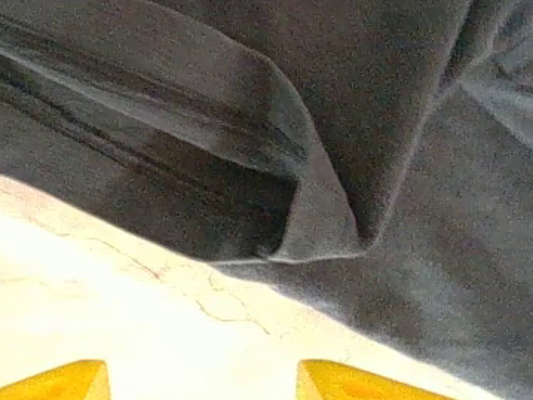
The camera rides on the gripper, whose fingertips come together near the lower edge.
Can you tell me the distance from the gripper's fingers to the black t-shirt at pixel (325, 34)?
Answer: 11.6 cm.
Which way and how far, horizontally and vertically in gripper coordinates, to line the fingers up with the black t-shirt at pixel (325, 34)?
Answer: 3.8 cm right and 3.2 cm up.
